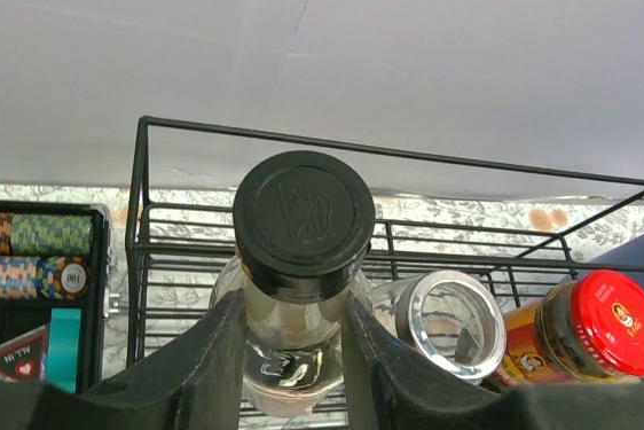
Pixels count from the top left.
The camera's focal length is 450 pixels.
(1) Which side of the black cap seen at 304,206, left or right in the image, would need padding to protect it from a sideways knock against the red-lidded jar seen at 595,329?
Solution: right
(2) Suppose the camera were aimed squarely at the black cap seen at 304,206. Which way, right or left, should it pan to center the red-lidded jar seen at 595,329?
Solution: right
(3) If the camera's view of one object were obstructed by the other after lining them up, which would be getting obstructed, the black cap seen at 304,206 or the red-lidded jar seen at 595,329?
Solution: the red-lidded jar
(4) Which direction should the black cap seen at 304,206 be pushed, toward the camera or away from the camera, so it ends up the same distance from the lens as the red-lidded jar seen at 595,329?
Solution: away from the camera
